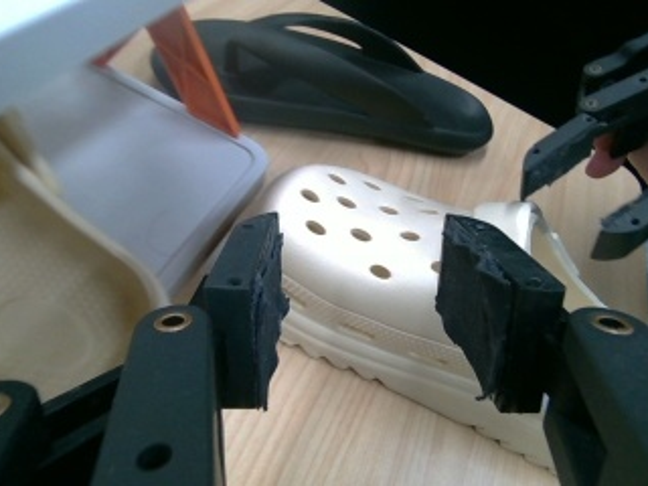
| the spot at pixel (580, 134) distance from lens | 20cm |
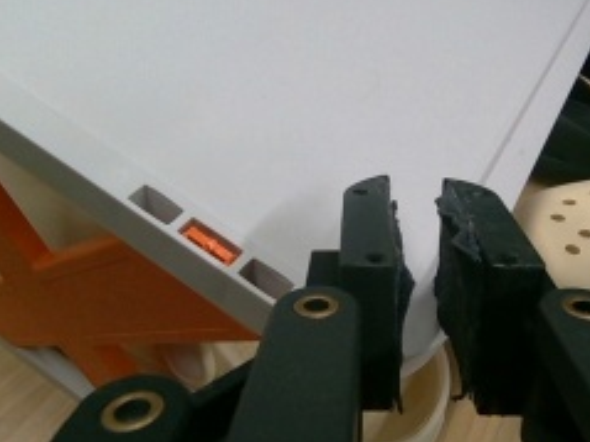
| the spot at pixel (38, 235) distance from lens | 16cm |
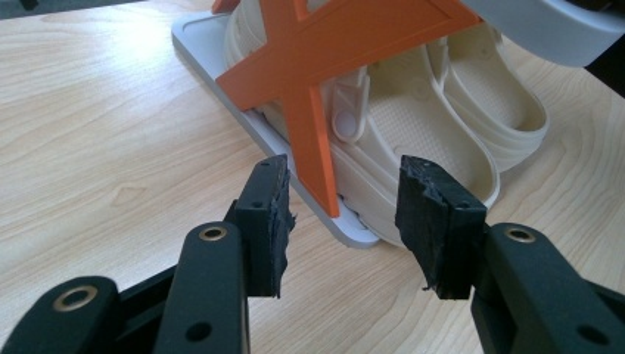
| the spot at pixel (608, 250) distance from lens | 28cm |
